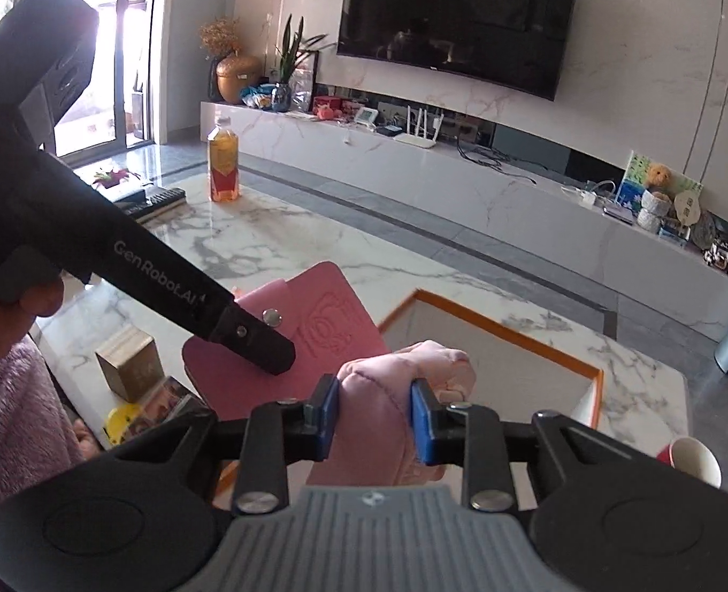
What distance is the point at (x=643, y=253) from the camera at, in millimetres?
Roughly 1515 millimetres.
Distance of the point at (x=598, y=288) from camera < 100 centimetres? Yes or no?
No.
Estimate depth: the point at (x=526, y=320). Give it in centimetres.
Roughly 63.3 centimetres.
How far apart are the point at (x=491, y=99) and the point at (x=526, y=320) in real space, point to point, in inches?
Roughly 65.7 inches.
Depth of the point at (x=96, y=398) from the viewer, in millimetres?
Roughly 394 millimetres.
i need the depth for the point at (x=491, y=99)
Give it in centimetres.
Roughly 184.9 centimetres.
